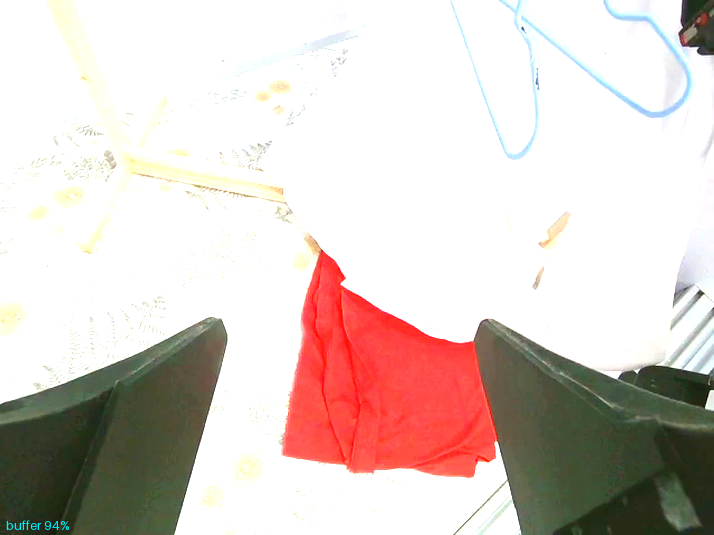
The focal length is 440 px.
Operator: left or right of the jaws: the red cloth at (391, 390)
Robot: Right
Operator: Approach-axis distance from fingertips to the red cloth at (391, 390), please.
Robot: Approx. 5.0 inches
